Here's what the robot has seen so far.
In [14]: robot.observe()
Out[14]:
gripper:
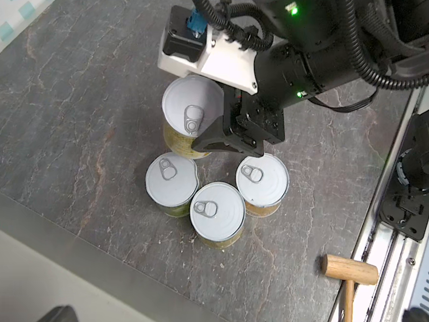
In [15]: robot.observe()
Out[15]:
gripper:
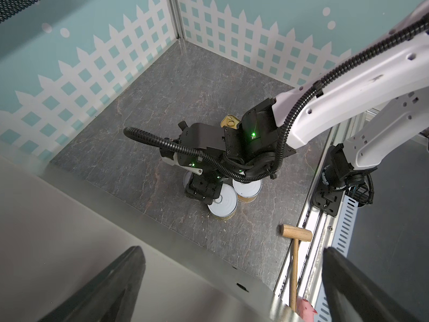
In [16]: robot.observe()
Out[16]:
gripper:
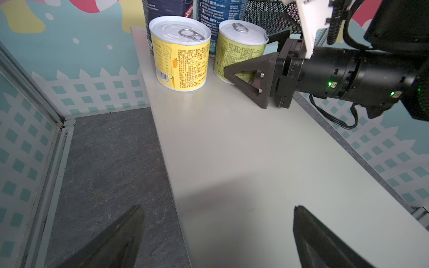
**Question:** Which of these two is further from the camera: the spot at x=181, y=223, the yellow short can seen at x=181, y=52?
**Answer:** yellow short can seen at x=181, y=52

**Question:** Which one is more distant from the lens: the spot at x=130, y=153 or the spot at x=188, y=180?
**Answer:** spot at x=130, y=153

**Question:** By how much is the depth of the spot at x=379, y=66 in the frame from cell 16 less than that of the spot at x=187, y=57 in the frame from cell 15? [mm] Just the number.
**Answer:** 574

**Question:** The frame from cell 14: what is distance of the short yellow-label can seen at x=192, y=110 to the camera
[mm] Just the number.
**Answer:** 368

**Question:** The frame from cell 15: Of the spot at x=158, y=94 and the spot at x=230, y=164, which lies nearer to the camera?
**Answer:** spot at x=230, y=164

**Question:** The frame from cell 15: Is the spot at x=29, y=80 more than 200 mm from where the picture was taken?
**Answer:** yes

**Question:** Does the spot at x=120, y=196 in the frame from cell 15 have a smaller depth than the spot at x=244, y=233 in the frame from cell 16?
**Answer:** no

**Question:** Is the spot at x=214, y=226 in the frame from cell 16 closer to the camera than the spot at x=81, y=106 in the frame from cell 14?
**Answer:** yes

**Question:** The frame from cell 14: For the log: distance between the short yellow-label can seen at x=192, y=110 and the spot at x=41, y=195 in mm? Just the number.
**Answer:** 308

